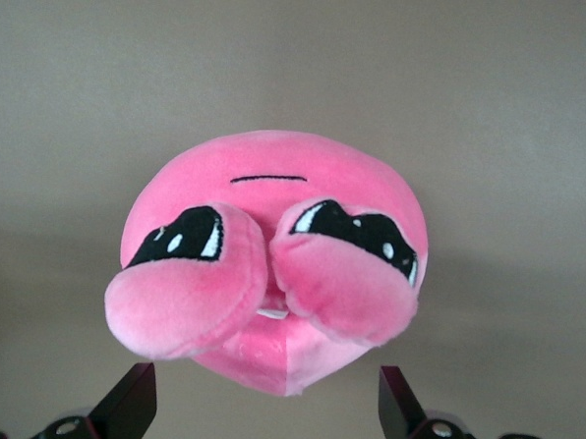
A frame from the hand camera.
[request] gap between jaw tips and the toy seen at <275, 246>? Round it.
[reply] 6 cm
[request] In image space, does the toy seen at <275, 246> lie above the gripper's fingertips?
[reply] yes
